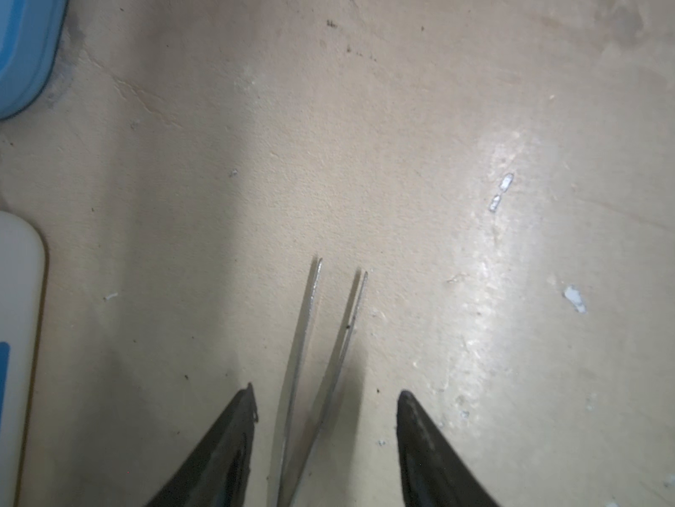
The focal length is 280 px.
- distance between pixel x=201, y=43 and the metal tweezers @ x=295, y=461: 183 mm
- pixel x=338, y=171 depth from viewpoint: 125 mm
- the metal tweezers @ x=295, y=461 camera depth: 126 mm
